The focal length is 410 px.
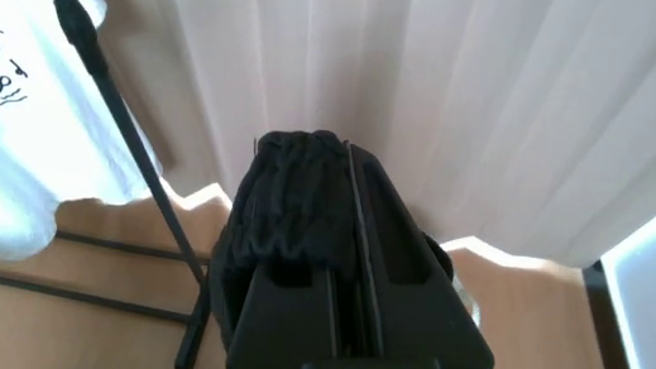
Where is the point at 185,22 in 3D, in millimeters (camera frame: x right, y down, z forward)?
(-246, -280, 690)

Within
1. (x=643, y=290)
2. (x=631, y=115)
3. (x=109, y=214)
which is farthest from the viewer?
(x=109, y=214)

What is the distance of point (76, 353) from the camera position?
99.9 cm

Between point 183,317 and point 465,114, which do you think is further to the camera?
point 183,317

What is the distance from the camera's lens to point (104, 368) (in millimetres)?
984

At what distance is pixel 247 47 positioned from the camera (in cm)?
78.8

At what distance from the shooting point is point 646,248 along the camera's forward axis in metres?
1.016

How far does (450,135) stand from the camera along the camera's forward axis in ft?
2.814

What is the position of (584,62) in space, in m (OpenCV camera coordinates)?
(0.409, -0.195, 0.677)

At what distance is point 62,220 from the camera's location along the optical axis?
1.197 metres

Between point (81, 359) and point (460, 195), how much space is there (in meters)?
1.019

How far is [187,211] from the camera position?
125.0 centimetres

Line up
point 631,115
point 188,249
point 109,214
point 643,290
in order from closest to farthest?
point 631,115 → point 188,249 → point 643,290 → point 109,214

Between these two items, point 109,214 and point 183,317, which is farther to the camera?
point 109,214

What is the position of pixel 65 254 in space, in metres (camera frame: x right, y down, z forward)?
(-0.752, 0.201, 1.134)

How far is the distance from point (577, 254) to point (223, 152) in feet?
3.178

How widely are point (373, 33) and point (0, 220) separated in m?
0.769

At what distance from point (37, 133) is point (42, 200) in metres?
0.178

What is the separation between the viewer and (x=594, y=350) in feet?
3.635

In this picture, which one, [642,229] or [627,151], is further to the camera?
[642,229]

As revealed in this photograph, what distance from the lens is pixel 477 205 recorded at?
1.042m

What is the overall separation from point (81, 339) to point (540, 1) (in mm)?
1218

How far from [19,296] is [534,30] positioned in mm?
1342
